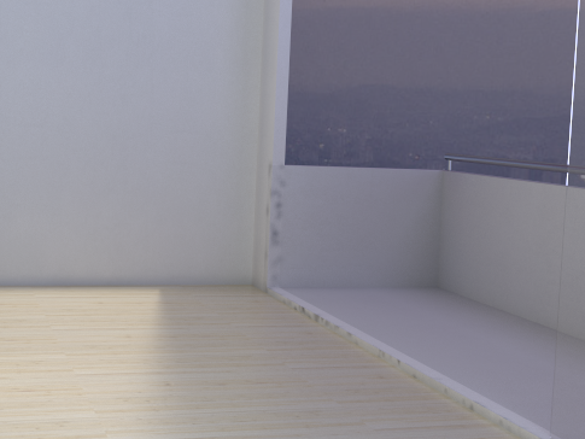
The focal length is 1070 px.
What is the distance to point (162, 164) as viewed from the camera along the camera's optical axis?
6.51 metres

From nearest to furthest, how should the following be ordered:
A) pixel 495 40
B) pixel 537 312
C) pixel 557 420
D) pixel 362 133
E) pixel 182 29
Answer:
pixel 557 420, pixel 537 312, pixel 182 29, pixel 495 40, pixel 362 133

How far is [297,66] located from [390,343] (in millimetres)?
5623

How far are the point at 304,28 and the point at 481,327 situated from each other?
17.4 feet

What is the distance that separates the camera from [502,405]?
394 centimetres

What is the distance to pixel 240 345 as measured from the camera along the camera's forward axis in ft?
16.2

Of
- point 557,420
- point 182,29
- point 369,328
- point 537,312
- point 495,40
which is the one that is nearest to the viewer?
point 557,420

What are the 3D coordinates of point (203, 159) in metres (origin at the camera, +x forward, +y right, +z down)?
(6.59, -0.55, -0.37)

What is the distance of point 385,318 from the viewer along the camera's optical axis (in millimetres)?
5588

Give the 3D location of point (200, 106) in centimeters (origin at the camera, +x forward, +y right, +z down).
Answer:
(655, -56, -69)

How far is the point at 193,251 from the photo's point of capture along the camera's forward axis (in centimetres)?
663

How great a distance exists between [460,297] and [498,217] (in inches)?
24.1

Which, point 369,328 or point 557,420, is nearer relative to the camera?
point 557,420

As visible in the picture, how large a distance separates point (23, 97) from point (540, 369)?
3.38 m

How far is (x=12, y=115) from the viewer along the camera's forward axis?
620cm

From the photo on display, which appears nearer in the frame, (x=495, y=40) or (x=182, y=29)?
(x=182, y=29)

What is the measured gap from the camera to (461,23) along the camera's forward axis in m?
9.31

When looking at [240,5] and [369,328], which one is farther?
[240,5]

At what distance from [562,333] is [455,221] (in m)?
3.12

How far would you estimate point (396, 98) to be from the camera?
9.67 m

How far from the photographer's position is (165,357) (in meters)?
4.61

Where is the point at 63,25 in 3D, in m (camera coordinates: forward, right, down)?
(6.24, -1.34, -1.13)

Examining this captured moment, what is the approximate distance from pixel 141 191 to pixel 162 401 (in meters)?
2.74
